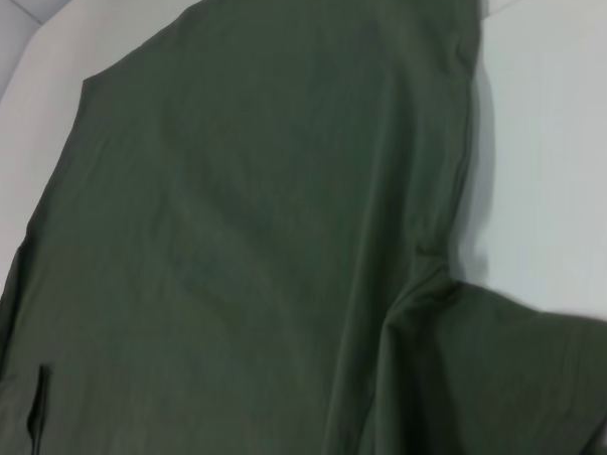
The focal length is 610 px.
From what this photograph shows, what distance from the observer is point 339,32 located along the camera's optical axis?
46.0cm

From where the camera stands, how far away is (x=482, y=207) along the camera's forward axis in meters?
0.298

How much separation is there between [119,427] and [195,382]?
0.070m

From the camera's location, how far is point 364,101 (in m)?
0.397

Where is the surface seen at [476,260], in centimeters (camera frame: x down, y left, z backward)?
(1.5, -8.1, -28.5)

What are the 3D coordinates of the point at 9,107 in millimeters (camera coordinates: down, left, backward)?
(-198, 485, -1023)

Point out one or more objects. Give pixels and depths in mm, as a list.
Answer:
- shirt (266, 241): 392 mm

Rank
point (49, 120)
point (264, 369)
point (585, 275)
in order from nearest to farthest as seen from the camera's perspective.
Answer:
point (585, 275) → point (264, 369) → point (49, 120)

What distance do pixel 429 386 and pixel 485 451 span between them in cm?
3.6

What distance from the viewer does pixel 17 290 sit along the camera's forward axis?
62.1cm

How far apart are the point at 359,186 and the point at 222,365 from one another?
13.3 centimetres

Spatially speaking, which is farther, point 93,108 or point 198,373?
point 93,108

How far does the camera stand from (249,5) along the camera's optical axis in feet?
1.953

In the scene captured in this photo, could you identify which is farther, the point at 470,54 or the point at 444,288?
the point at 470,54

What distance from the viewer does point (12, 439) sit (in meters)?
0.473

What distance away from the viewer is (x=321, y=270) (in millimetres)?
345

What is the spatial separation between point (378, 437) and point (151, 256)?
0.273m

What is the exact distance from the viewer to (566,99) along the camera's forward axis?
29.8 cm
